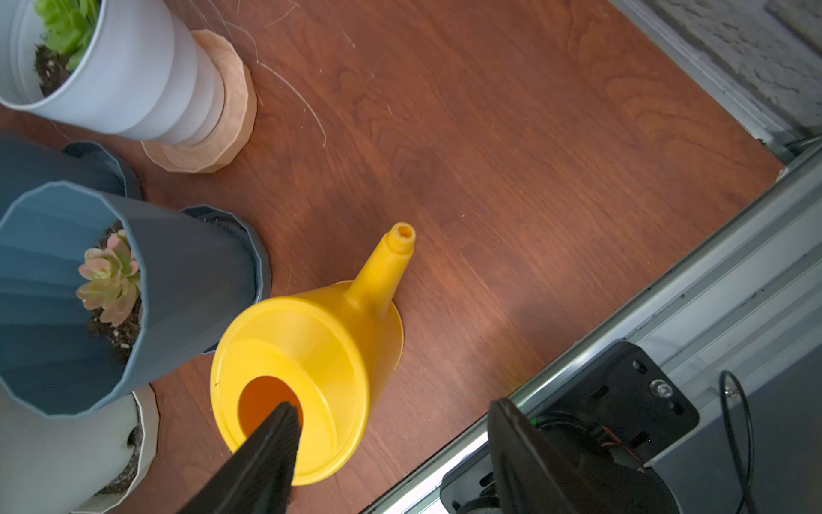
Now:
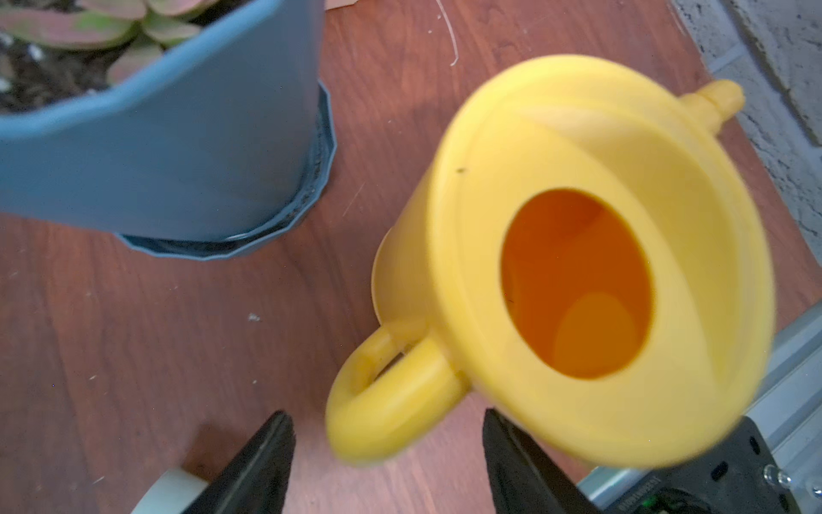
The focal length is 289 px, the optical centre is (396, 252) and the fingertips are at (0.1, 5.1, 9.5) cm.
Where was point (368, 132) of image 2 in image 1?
[285, 229]
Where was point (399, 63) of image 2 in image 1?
[288, 167]
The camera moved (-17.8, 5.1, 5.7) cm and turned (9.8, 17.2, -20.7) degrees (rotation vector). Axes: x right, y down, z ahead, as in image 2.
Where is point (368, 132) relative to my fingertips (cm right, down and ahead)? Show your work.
In image 1: (285, 229)
Lens distortion: small
With the camera's turn undone = (285, 229) rotated by (-9.8, -17.2, 20.7) degrees = (183, 217)
Disparity in x = 183 − 368 = -185 px
Pixels from centre = 183 − 396 = -213 px
Depth = (focal length × move right − pixels from centre × move ahead) / disparity = (289 × (-17.8) − (-213) × 5.7) / (-185) = (-5144.2 − (-1214.1)) / (-185) = -3930.1 / (-185) = 21.2 cm
Right of the camera ≈ -2.1 cm
Down from the camera ≈ -8.2 cm
Offset = (right, down, depth) − fingertips = (-2.1, -8.2, 21.2) − (0.1, 5.1, 9.5) = (-2.2, -13.3, 11.7) cm
Is that point where the fingertips would close? no
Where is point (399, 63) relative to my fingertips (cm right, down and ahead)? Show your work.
In image 1: (288, 167)
Lens distortion: small
With the camera's turn undone = (288, 167) rotated by (-9.8, -17.2, 20.7) degrees = (219, 157)
Disparity in x = 219 − 399 = -180 px
Pixels from centre = 219 − 396 = -177 px
Depth = (focal length × move right − pixels from centre × move ahead) / disparity = (289 × (-17.8) − (-177) × 5.7) / (-180) = (-5144.2 − (-1008.9)) / (-180) = -4135.3 / (-180) = 23.0 cm
Right of the camera ≈ 0.2 cm
Down from the camera ≈ -14.1 cm
Offset = (right, down, depth) − fingertips = (0.2, -14.1, 23.0) − (0.1, 5.1, 9.5) = (0.1, -19.2, 13.5) cm
Is that point where the fingertips would close? no
